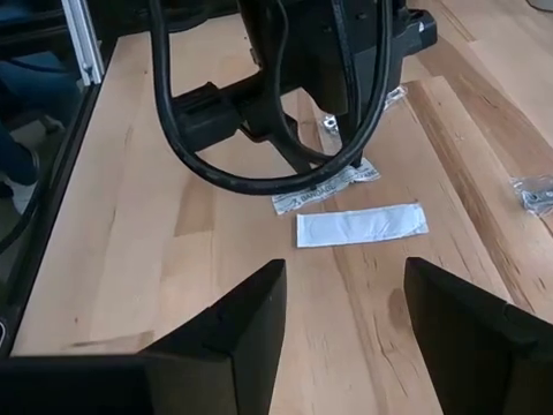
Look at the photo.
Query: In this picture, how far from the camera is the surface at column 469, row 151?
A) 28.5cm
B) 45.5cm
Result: A
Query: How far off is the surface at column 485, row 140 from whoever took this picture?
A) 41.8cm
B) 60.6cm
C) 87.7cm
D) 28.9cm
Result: D
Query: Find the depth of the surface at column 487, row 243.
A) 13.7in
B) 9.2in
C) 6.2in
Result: B
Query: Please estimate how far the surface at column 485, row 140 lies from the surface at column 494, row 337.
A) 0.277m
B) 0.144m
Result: A
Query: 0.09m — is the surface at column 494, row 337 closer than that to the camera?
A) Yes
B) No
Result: A
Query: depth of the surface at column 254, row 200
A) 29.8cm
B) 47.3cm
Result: A
